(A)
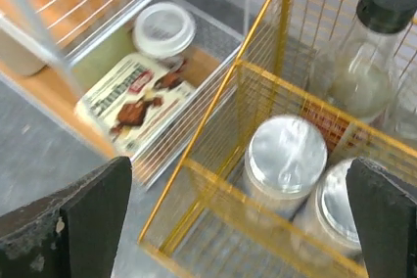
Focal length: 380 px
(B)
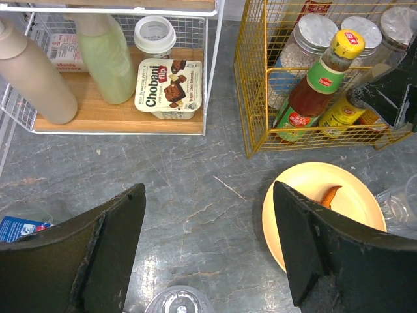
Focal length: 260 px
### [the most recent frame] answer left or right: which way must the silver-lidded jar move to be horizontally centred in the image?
left

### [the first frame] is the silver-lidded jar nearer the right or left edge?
right

